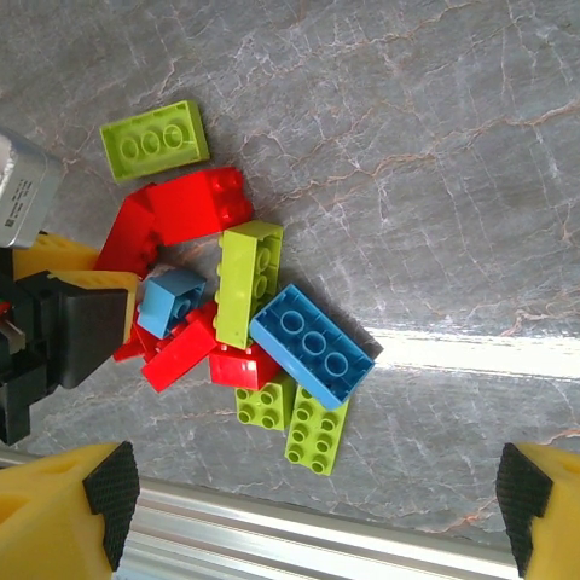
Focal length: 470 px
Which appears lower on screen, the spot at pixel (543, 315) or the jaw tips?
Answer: the jaw tips
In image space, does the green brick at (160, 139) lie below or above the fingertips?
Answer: above
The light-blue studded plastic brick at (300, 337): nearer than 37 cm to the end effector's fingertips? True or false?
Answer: true
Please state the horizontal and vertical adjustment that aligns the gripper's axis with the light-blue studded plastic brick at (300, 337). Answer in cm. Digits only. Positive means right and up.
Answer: (-1, -6)
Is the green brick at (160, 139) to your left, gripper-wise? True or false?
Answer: true
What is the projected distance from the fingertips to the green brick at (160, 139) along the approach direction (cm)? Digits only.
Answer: 20
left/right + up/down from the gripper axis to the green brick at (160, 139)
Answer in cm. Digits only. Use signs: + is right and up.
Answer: (-9, 3)
